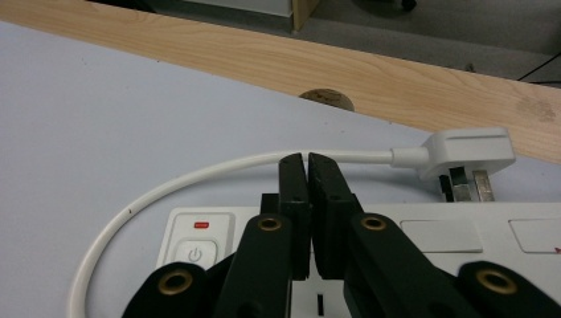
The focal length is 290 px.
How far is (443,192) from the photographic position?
0.148m

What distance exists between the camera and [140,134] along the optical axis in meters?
0.205

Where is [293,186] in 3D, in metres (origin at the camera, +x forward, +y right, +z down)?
(0.083, 0.004, 0.008)

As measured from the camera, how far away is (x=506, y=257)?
11.2 centimetres

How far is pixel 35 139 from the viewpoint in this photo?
0.693ft

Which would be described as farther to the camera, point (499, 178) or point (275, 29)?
point (275, 29)

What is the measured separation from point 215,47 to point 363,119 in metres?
0.187

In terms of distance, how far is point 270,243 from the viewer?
0.207ft

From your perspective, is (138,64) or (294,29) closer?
(138,64)

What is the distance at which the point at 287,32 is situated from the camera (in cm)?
140.3

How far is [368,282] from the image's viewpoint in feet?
0.198

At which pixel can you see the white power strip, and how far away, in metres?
(425,239), 0.118 metres

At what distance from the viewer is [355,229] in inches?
2.67

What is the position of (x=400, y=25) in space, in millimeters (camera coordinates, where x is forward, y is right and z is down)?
(1365, 574, -634)

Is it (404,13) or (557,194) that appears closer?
(557,194)

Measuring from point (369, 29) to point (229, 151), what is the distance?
140.8 centimetres

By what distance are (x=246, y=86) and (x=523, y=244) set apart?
0.621 ft

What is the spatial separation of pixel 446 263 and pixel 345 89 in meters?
0.166
